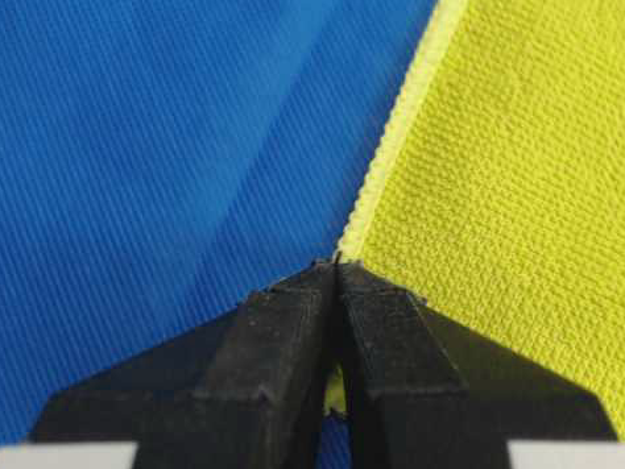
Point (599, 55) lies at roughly 0.150 m from the camera.
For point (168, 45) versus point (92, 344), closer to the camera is point (92, 344).
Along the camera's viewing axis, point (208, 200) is 0.147 m out.
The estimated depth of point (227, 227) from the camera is 0.146 m.
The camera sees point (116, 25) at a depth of 0.153 m.
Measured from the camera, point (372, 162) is 0.146 m away.
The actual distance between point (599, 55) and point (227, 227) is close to 0.073 m.
